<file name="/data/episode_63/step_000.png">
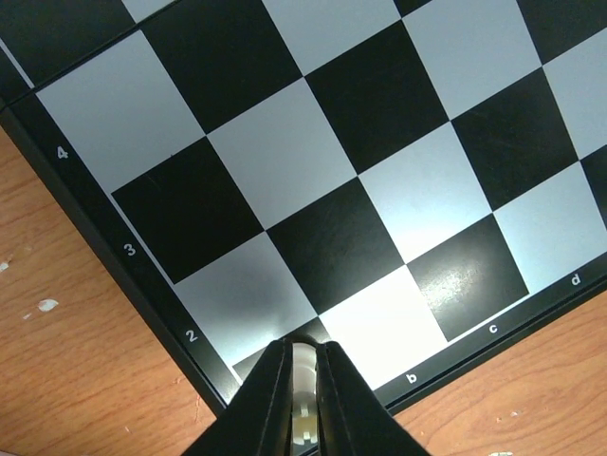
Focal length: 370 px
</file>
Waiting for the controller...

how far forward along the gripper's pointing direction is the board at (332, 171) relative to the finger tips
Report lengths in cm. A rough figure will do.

Around 3cm to go.

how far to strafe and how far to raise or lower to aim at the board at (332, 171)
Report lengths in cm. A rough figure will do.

The offset is 1cm right and 4cm up.

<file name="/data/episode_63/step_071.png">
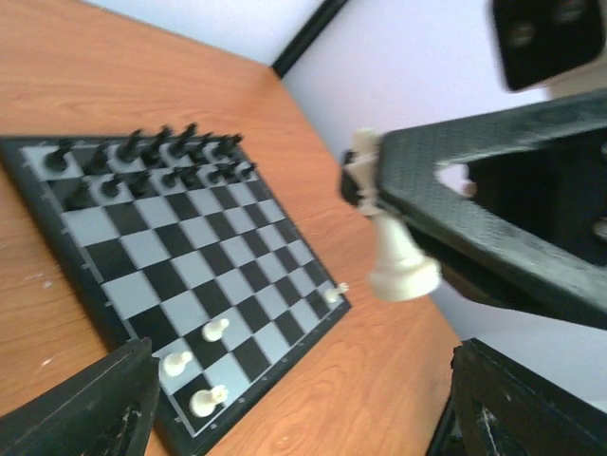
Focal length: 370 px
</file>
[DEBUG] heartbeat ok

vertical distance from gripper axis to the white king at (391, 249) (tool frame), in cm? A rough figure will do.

About 2cm up.

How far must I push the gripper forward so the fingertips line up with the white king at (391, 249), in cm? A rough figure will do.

Roughly 2cm.

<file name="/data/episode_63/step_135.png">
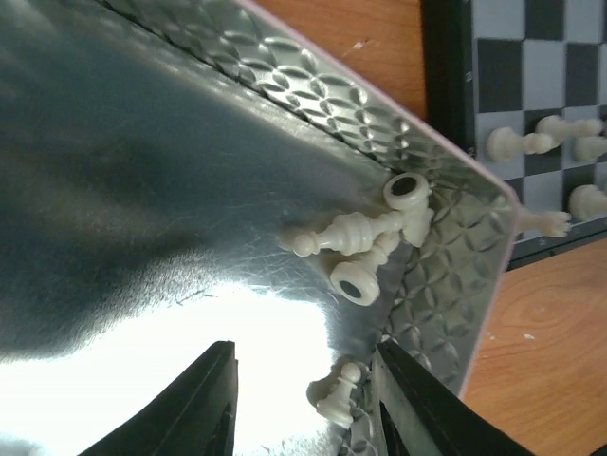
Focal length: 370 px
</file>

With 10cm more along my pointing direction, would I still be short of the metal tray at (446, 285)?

nope

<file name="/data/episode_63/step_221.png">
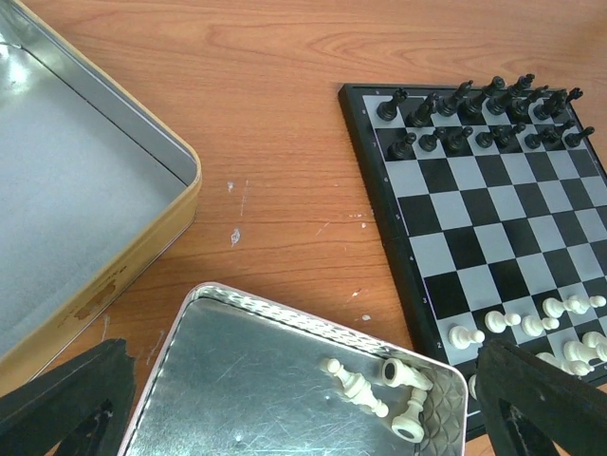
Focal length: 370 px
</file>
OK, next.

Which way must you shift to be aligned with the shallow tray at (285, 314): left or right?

Left, judging by the image.

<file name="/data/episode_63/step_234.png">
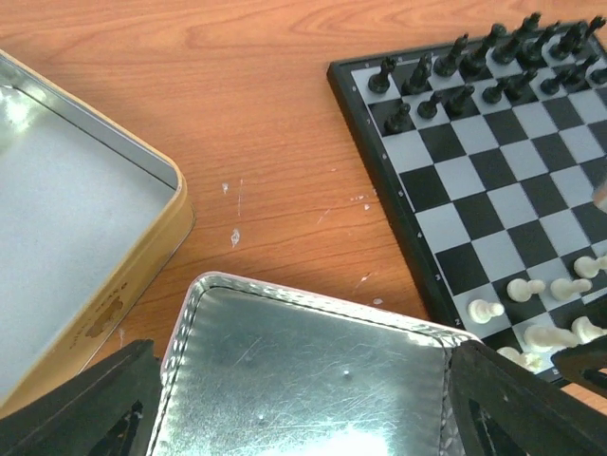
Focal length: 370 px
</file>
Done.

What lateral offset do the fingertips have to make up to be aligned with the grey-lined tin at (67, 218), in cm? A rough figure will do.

16cm left, more or less.

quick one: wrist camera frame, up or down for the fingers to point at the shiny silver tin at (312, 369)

Down, toward the shiny silver tin at (312, 369).

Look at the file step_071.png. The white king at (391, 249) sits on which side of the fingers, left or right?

Right.

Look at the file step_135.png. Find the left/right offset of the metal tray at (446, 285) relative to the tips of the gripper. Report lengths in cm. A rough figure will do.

It comes to 6cm right.

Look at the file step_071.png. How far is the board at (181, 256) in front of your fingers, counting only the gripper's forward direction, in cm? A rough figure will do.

22cm or so.

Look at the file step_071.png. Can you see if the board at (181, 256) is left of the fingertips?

yep

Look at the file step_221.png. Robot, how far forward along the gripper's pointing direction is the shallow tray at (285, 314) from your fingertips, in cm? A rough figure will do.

Approximately 10cm.

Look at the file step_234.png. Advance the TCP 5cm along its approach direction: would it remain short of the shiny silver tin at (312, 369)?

yep

